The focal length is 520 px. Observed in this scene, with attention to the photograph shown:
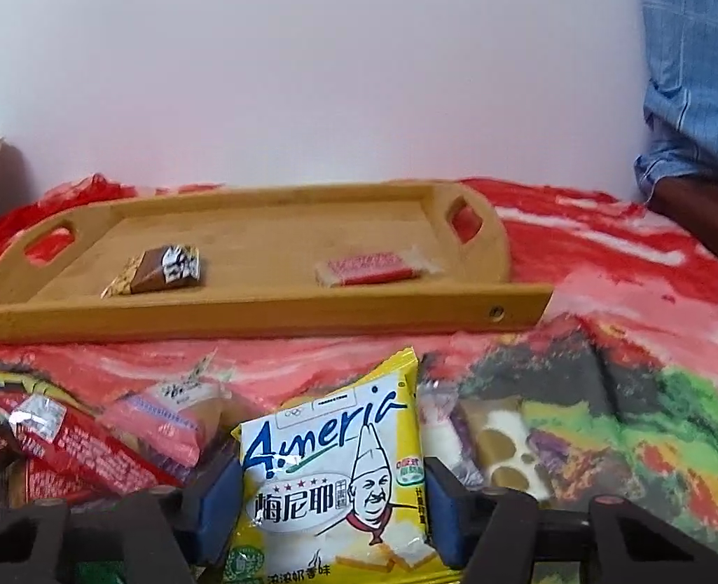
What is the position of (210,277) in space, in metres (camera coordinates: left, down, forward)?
(0.098, -0.011, 0.339)

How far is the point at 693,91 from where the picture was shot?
0.55m

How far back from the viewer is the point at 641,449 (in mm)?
198

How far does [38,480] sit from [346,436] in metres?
0.14

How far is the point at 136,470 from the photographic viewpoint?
0.17m

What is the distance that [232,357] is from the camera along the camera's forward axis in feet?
0.87

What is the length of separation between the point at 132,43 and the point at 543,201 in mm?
583

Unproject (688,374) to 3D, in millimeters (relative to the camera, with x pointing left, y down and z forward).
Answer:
(-184, 41, 246)

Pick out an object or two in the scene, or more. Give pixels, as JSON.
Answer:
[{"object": "clear nougat packet", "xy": [443, 435]}]

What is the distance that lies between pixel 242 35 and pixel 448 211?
409mm

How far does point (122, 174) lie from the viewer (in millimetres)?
709

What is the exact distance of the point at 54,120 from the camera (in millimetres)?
670

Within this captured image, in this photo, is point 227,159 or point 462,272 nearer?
point 462,272

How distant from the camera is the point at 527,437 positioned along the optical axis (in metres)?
0.19

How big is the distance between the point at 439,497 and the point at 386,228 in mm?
331

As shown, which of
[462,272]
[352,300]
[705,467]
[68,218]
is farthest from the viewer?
[68,218]

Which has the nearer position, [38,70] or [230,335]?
[230,335]

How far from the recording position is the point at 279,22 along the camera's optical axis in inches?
24.36
